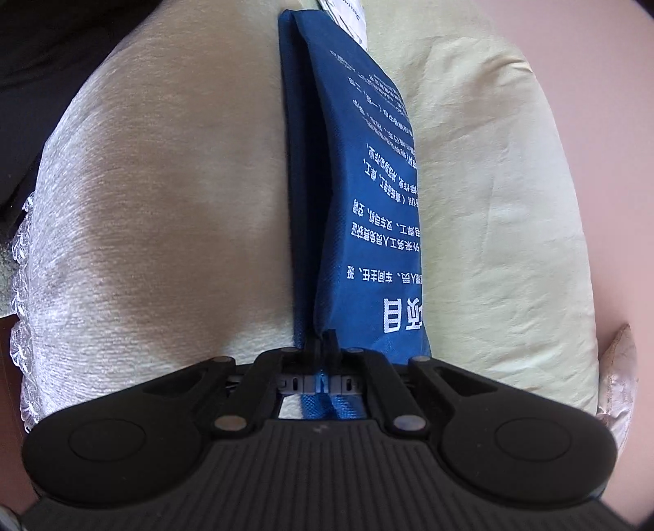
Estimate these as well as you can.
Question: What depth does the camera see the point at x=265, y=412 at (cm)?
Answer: approximately 6.5 centimeters

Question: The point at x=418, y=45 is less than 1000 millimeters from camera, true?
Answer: yes

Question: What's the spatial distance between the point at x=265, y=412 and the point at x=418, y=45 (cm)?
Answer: approximately 91.6 centimeters

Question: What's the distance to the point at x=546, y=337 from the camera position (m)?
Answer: approximately 0.552 meters

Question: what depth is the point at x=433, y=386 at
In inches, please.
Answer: approximately 2.9 inches

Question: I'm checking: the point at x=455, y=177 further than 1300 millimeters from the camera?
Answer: no

